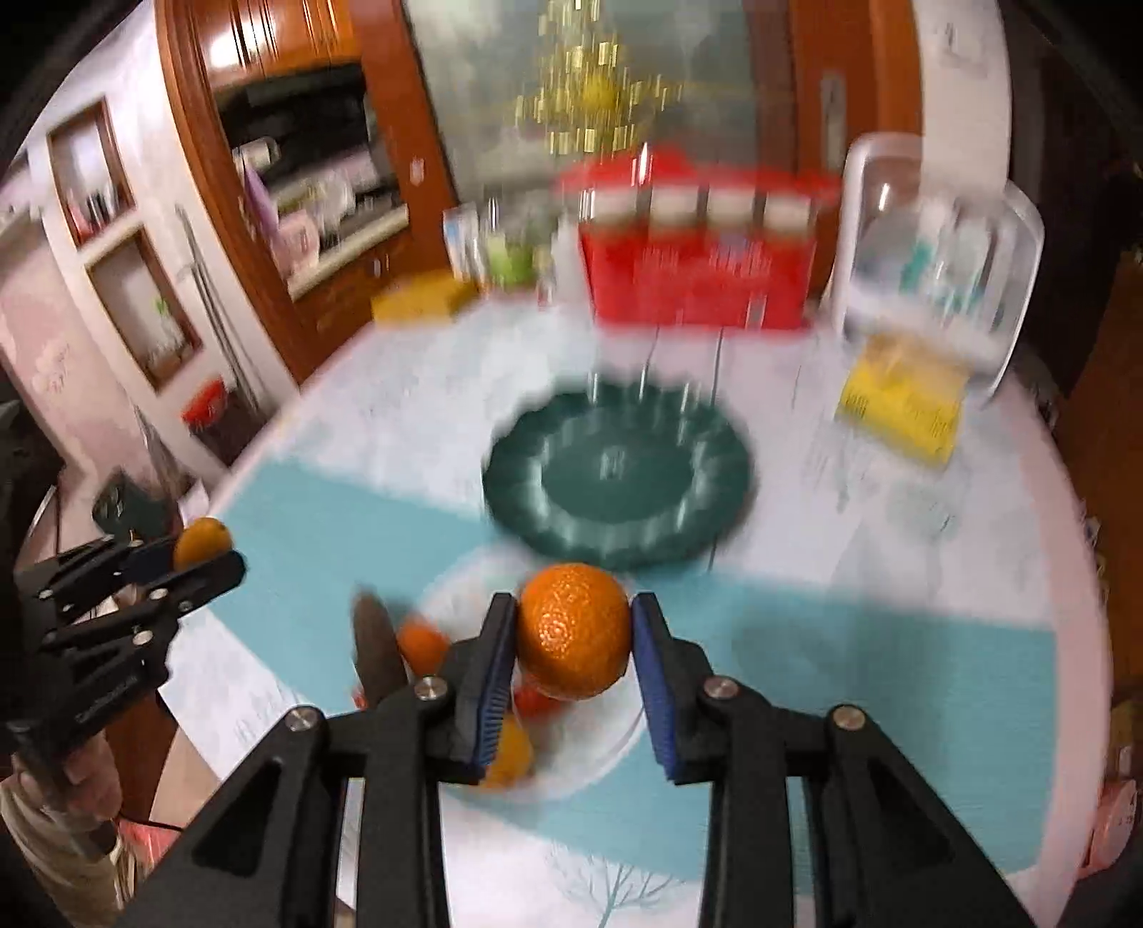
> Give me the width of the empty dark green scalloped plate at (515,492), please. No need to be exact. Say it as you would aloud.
Twenty-four centimetres
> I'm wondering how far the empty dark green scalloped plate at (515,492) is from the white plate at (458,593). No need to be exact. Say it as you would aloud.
Ten centimetres
